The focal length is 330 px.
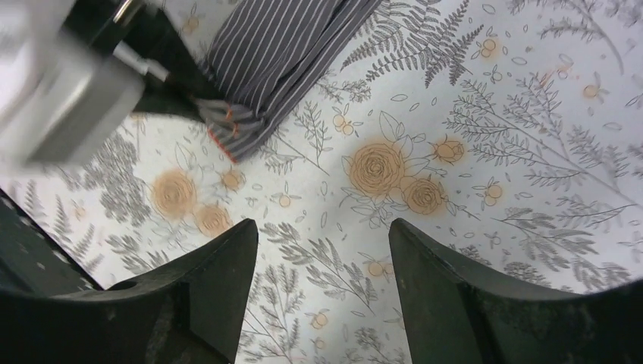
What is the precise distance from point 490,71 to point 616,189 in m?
0.123

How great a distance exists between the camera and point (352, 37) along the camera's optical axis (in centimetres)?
25.7

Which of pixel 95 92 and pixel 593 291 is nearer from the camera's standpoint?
pixel 95 92

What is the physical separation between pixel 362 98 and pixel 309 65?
0.050m

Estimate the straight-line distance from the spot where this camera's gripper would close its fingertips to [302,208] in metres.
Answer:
0.116

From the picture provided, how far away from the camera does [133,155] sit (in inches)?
11.17

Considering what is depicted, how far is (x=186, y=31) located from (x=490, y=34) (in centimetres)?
24.4

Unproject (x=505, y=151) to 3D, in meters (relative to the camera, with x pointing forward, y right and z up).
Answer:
(0.242, 0.134, 0.026)

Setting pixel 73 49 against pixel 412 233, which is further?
pixel 412 233

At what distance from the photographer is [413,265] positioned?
4.29 inches

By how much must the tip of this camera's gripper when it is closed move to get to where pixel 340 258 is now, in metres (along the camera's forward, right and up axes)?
(0.111, 0.013, -0.039)

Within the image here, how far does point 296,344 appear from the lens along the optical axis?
0.265 metres

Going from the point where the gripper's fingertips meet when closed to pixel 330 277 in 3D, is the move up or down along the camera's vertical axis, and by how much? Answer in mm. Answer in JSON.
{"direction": "down", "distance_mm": 55}

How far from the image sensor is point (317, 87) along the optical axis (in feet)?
0.857

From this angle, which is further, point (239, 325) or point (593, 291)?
point (593, 291)

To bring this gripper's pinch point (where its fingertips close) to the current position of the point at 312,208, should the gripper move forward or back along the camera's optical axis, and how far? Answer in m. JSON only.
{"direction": "forward", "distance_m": 0.113}

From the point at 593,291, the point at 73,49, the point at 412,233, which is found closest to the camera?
the point at 73,49

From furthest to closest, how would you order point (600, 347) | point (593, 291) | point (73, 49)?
1. point (593, 291)
2. point (73, 49)
3. point (600, 347)

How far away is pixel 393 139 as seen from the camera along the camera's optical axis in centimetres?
25.3

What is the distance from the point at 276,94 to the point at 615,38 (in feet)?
0.817

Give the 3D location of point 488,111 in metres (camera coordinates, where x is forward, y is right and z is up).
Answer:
(0.244, 0.123, 0.055)

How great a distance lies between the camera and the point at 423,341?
3.91 inches

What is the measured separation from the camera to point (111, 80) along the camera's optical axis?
10.2cm

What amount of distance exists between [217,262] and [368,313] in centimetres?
19.0

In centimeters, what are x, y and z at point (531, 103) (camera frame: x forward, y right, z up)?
(23.9, 15.3, 6.1)

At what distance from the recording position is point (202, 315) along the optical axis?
3.33 inches

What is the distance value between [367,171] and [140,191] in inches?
7.70
